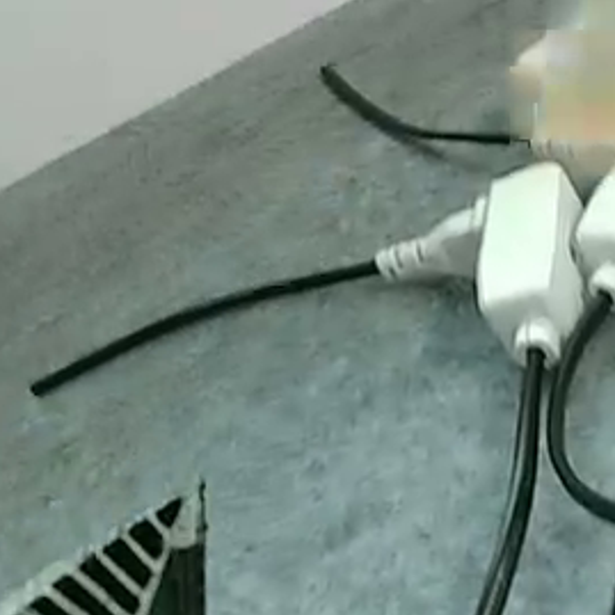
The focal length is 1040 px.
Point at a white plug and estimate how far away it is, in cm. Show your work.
Location: (531, 291)
Endpoints: (478, 264), (574, 261)
Apparent size = sqrt((574 - 478)^2 + (264 - 261)^2) = 96 px
Physical size ≈ 2.3 cm
Distance = focal length * physical size / apparent size = 1040 * 2.3 / 96 = 24.9 cm
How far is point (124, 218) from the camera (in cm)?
39.7
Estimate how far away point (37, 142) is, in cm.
51.4
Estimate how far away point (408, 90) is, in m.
0.40
